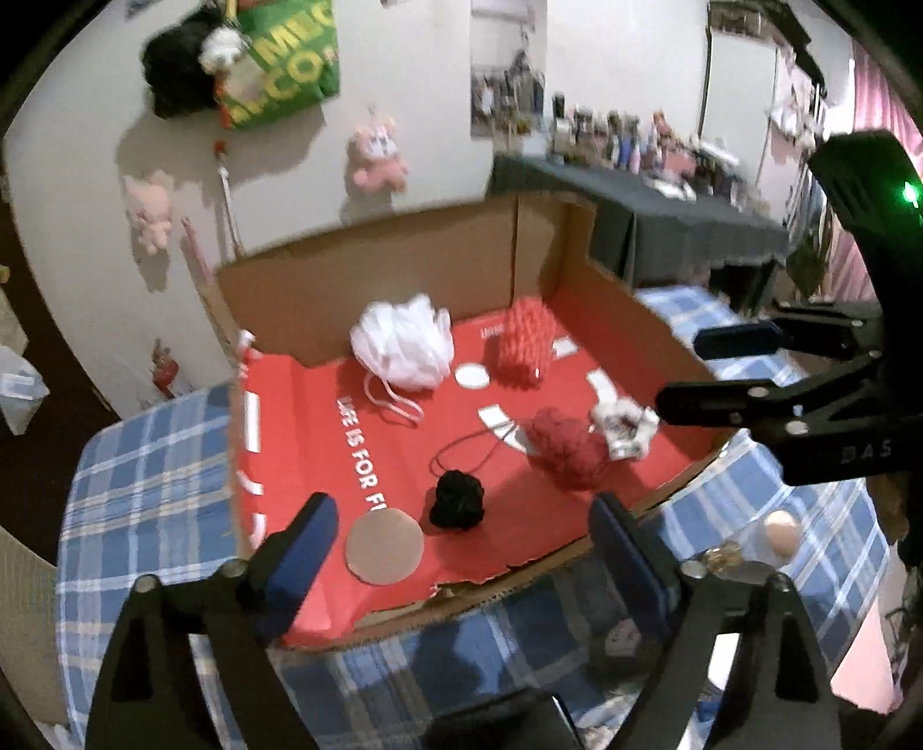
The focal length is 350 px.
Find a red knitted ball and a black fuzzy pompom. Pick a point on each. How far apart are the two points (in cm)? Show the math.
Red knitted ball: at (575, 452), depth: about 24.1 cm
Black fuzzy pompom: at (460, 493), depth: about 21.5 cm
Offset in the image plane: about 8.5 cm
Depth offset = 24.1 - 21.5 = 2.6 cm
Distance = sqrt(offset in the image plane^2 + depth offset^2) = sqrt(8.5^2 + 2.6^2) = 8.9 cm
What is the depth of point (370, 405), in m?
0.305
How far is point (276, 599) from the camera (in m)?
0.065
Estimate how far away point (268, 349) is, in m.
0.296
